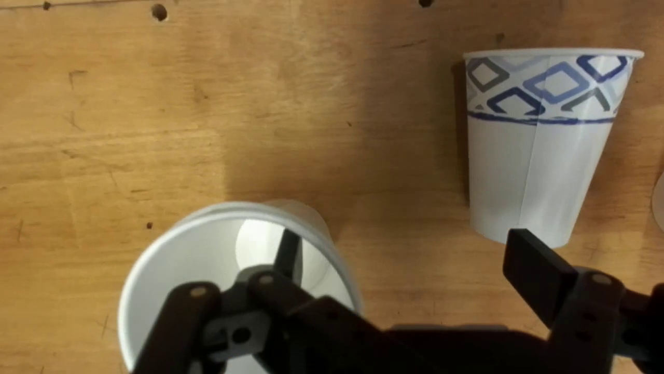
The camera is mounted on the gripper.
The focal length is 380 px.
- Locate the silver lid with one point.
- I'd need a view that shows the silver lid, and this one doesn't.
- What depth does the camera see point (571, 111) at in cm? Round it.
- 17 cm or so.
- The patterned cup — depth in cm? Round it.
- Looks like 18 cm.
